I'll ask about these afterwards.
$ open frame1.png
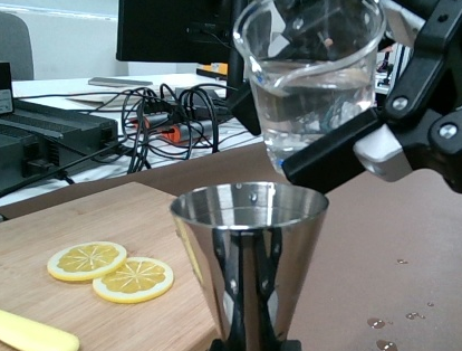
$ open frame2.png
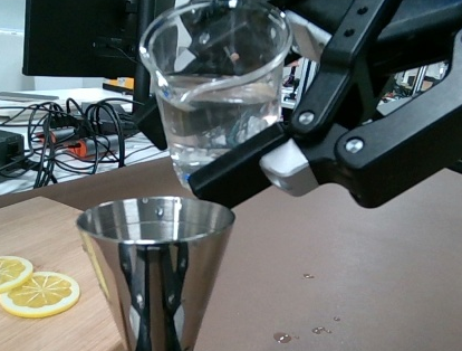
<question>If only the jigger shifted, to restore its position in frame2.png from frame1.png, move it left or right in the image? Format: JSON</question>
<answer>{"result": "left"}</answer>
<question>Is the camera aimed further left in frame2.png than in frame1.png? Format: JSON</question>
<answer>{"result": "no"}</answer>
